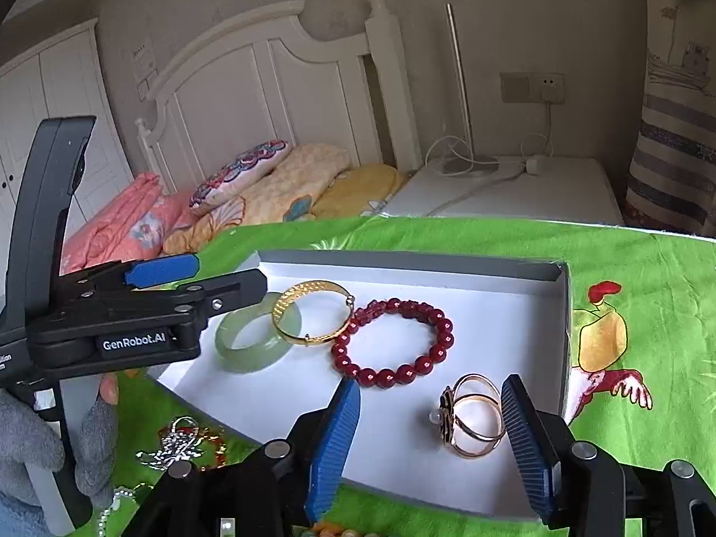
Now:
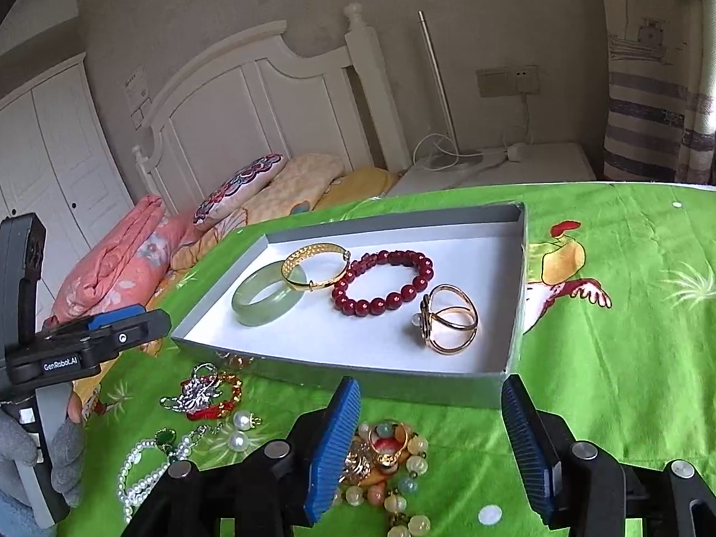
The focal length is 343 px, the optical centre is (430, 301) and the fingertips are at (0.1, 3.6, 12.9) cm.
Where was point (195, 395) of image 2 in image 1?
[174, 452]
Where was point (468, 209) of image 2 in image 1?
[499, 261]
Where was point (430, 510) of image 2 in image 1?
out of view
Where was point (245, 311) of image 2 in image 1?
[231, 355]
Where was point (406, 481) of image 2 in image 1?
out of view
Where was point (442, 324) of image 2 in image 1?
[465, 432]
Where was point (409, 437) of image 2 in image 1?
out of view
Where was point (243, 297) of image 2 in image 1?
[229, 335]
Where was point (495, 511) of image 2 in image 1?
out of view
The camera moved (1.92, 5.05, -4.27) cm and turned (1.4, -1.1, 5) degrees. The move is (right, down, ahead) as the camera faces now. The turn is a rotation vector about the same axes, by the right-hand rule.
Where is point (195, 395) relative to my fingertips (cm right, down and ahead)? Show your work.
Match in image 1: (174, 452)
Lens distortion: too large to triangulate
Depth by eye ≈ 21.3 cm
Right of the camera ≈ -18.3 cm
Down from the camera ≈ 7.3 cm
From the fingertips = (right, down, depth) − fingertips = (-18.3, 7.3, 21.3) − (0.1, 3.6, 12.9) = (-18.4, 3.7, 8.4) cm
Between the fingers? no
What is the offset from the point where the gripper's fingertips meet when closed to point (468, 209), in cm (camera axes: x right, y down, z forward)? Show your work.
Match in image 1: (499, 261)
Lens distortion: small
Corrected for the turn = (499, 261) rotated by (-1.4, 1.1, -5) degrees = (502, 263)
Parallax in y = 263 − 209 = 54 px
Pixels from centre = 263 − 301 = -38 px
Depth = (focal length × move down − pixels from centre × move ahead) / parallax = (343 × 5.05 − (-38) × (-4.27)) / 54 = (1732.15 − 162.26) / 54 = 1569.89 / 54 = 29.1 cm
Right of the camera ≈ 3.3 cm
Down from the camera ≈ -8.0 cm
From the fingertips = (right, down, depth) − fingertips = (3.3, -8.0, 29.1) − (0.1, 3.6, 12.9) = (3.2, -11.6, 16.2) cm
Between the fingers? no
